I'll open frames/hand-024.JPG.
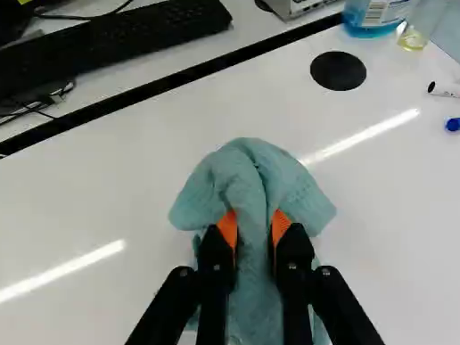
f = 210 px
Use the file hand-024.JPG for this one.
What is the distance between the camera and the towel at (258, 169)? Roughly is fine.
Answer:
approx. 145 mm
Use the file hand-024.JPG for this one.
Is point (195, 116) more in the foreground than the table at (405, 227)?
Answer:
no
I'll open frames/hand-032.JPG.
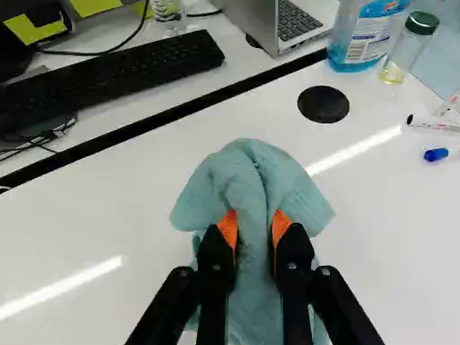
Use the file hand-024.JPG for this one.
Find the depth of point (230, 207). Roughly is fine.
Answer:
approx. 141 mm
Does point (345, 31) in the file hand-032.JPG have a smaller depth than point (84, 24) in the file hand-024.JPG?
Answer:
yes
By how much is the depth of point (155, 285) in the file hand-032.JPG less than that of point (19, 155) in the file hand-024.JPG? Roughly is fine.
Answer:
78 mm
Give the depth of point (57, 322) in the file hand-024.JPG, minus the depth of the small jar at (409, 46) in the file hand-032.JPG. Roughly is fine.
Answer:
-76 mm
